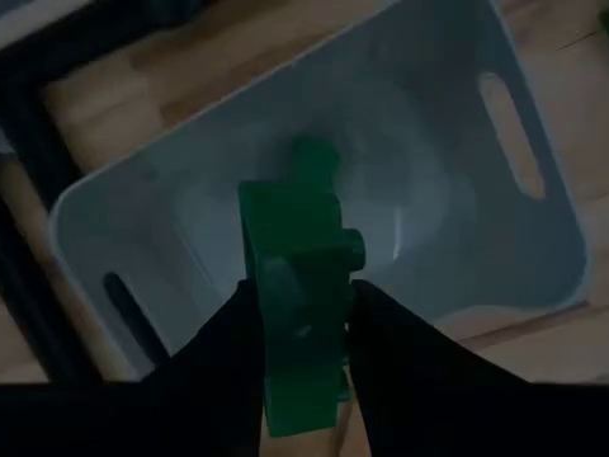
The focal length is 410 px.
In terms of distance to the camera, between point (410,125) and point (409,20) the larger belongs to point (410,125).
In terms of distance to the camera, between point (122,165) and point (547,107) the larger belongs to point (547,107).
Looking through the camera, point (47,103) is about 22.9 cm away.
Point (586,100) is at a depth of 23.4 cm.
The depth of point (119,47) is 21.3 cm.
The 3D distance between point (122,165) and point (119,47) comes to 9.0 cm.
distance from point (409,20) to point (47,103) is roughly 20.2 cm
